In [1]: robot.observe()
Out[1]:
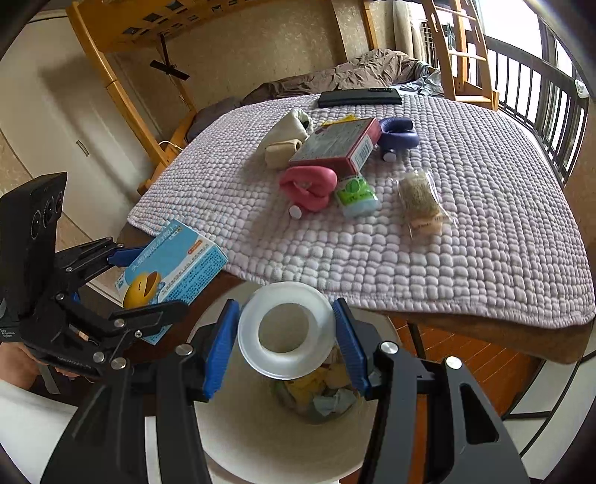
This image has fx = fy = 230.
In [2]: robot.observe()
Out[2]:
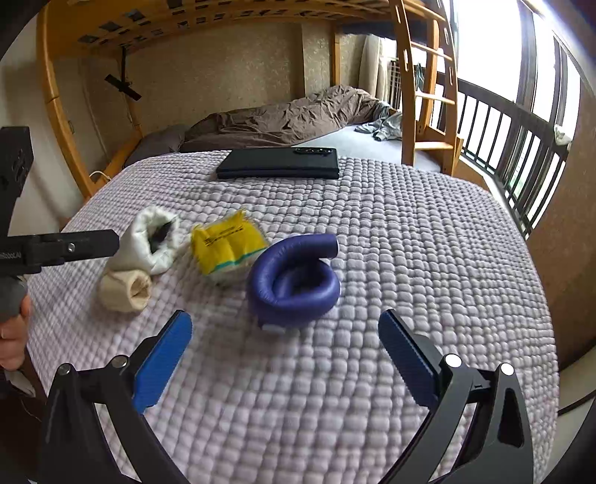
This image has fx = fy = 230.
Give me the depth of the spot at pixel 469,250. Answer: about 7.0 inches
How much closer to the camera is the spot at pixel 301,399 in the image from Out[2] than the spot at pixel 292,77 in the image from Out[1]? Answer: 57.7 inches
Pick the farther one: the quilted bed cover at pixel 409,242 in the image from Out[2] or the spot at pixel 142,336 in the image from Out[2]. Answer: the quilted bed cover at pixel 409,242 in the image from Out[2]
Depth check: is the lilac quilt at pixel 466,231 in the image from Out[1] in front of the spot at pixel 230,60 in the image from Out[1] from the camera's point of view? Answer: yes
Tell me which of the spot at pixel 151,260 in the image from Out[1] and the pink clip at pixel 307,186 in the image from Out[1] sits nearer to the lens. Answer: the spot at pixel 151,260 in the image from Out[1]
